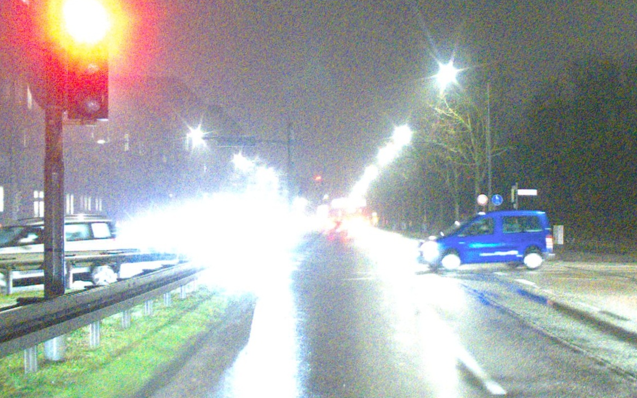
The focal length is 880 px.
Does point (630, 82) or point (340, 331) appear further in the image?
point (630, 82)

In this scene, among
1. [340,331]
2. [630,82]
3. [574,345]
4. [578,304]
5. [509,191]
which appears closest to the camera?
[574,345]

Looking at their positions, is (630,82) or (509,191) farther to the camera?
(630,82)

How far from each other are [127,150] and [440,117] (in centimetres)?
2665

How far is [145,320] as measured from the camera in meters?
11.6

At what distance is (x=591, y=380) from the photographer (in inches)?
347

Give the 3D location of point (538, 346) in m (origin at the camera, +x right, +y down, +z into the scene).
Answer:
(2.84, 1.81, 11.22)

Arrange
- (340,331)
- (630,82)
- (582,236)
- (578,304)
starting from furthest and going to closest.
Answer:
(630,82) > (582,236) > (578,304) > (340,331)

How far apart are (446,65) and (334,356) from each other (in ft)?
166

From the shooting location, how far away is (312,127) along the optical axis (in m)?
42.3

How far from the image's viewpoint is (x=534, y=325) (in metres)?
13.3

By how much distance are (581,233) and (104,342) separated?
52649mm

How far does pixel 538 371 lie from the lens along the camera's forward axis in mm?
9374

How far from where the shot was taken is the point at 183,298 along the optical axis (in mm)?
14858

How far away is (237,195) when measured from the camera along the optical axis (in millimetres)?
42151

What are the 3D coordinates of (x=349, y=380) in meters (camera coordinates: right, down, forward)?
(0.30, 1.72, 8.72)

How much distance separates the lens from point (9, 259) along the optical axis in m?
15.9

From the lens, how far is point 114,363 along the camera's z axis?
8478 mm

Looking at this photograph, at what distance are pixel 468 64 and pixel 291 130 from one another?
57.7 feet

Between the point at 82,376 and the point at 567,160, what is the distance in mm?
71265

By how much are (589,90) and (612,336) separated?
59.7 m

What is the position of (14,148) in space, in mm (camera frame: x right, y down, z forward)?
(-15341, -2440, 45777)

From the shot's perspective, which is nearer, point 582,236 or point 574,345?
point 574,345
